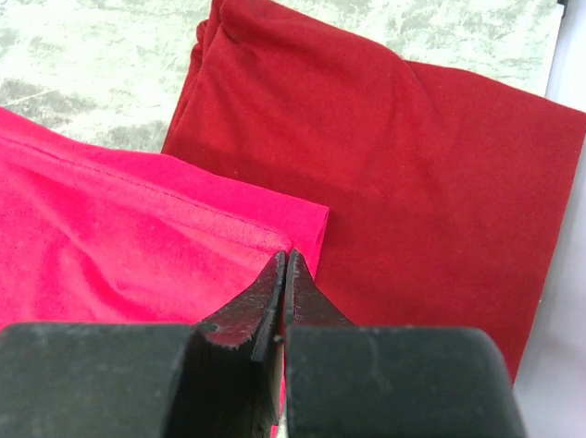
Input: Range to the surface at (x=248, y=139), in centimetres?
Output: 23.9 cm
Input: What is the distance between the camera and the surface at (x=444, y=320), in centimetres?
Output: 22.9 cm
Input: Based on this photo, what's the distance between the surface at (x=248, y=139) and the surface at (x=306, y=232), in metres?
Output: 0.076 m
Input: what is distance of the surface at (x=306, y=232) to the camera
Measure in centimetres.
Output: 21.2 cm
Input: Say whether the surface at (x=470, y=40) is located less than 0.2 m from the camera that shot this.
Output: nope
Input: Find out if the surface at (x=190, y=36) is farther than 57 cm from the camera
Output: nope
